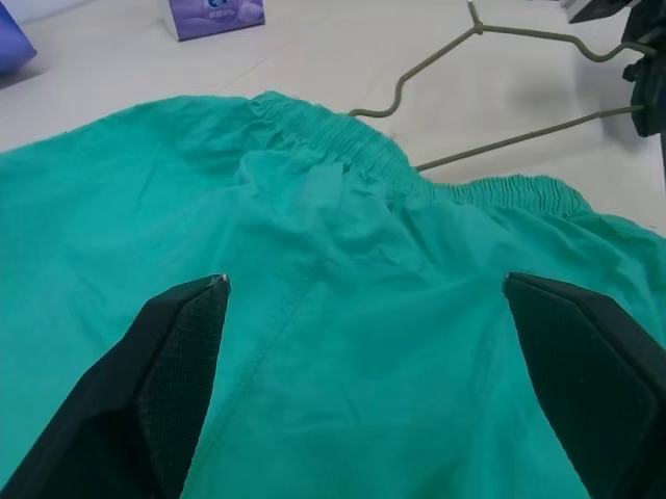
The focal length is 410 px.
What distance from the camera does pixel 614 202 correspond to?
23.6 centimetres

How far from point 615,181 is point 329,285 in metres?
0.20

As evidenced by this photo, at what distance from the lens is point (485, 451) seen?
0.14 m

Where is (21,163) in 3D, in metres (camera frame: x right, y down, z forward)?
(-0.190, -0.054, 0.248)

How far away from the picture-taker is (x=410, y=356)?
0.16 m

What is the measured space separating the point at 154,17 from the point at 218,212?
1.645 feet

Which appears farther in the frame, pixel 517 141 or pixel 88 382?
pixel 517 141

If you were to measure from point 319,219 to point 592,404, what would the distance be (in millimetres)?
146

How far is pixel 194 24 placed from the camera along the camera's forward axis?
0.48 m

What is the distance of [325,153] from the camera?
0.24m

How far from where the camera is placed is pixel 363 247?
0.639 feet

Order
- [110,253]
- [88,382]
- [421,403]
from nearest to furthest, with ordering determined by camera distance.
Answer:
[88,382], [421,403], [110,253]

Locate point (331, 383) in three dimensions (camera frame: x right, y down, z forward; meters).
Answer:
(0.000, 0.051, 0.158)

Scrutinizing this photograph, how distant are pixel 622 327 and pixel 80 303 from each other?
0.672ft

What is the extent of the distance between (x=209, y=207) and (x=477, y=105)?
234mm

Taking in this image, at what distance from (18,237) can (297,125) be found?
0.550 ft

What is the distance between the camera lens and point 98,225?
0.23 meters

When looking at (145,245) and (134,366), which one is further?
(145,245)

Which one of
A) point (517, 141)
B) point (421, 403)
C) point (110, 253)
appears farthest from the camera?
point (517, 141)

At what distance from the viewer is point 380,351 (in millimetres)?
165

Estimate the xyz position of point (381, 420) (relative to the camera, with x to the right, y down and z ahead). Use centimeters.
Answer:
(1.8, 6.1, 14.7)

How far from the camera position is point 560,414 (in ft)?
0.26
